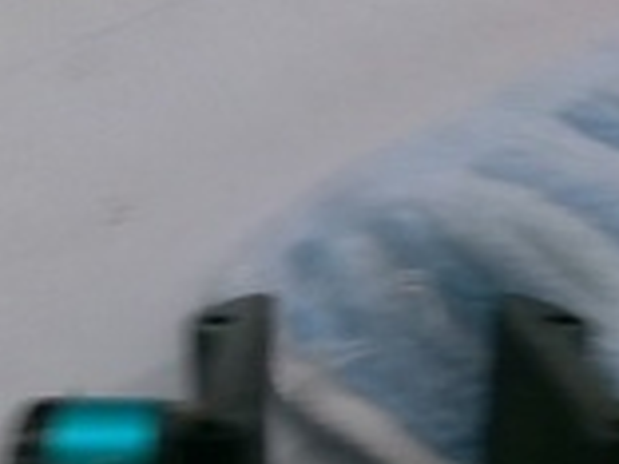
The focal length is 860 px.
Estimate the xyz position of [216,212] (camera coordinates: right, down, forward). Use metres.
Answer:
(-0.014, -0.003, 0.133)

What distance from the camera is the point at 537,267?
0.413 feet

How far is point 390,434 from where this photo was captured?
112 mm

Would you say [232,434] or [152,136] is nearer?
[232,434]

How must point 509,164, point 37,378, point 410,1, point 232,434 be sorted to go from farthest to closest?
point 410,1 > point 509,164 > point 37,378 > point 232,434

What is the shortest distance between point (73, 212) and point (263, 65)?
4.2cm

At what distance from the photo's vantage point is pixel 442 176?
0.136 m

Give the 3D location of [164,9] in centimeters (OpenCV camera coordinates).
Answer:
(-2.6, -4.0, 16.0)

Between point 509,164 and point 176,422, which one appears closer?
point 176,422

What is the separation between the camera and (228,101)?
147 mm

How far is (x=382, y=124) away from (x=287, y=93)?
0.017m

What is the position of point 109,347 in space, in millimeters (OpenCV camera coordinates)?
(-28, 16, 120)

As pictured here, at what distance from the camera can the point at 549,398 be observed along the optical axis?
7.9cm

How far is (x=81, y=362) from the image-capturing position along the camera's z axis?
0.119 metres

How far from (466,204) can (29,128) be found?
2.84 inches

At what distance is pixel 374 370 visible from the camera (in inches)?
4.61

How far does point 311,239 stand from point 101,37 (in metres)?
0.058

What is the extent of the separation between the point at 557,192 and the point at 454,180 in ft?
0.052

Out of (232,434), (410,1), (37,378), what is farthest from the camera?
(410,1)

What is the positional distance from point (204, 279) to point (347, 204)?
2.5cm

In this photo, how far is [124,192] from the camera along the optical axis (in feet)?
0.447

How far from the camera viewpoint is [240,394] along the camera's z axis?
0.078 metres

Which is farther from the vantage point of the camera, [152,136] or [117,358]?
[152,136]
